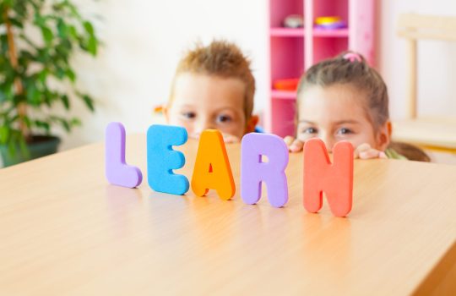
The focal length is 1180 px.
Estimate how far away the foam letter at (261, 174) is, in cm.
125.2
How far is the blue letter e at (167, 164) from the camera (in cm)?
131.9
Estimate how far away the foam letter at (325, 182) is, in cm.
121.8
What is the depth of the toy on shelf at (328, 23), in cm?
266.6
